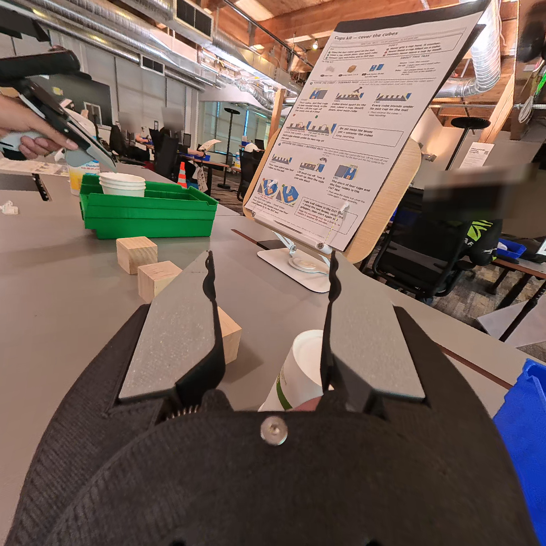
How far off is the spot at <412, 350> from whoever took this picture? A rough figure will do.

0.07 meters

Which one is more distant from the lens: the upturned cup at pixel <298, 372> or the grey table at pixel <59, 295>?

the grey table

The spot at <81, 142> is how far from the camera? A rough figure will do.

0.41 meters

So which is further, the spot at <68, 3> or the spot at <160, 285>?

the spot at <68, 3>

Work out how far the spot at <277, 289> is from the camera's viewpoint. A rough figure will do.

0.47 meters

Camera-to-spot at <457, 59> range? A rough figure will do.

0.37 meters

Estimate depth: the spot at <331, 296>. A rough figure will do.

0.11 meters

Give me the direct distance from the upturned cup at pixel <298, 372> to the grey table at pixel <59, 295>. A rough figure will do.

0.37 meters

